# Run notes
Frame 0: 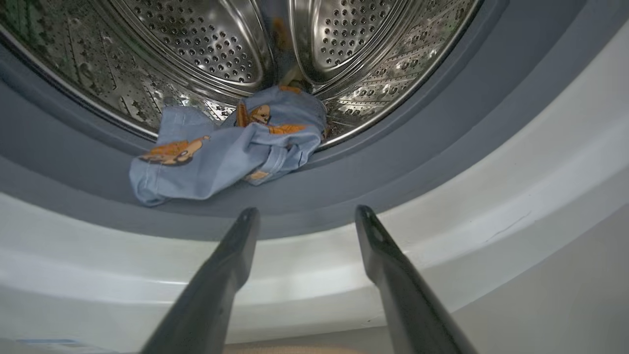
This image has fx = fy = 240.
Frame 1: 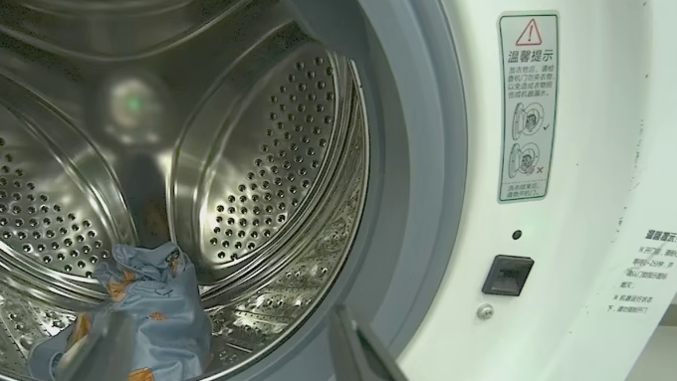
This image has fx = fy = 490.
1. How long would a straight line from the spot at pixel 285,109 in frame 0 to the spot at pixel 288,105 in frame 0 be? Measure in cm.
0.8 cm
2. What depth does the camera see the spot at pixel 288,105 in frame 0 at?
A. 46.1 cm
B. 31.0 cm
B
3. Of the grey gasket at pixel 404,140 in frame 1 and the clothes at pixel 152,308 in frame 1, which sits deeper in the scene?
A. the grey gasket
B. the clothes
B
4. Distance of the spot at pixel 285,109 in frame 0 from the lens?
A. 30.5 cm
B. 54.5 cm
A
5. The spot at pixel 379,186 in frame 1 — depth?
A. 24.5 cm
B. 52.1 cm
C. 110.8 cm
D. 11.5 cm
A
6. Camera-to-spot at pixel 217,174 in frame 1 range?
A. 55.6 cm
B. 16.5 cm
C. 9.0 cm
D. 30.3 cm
A
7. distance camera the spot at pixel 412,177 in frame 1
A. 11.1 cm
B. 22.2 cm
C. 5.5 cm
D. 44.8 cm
B
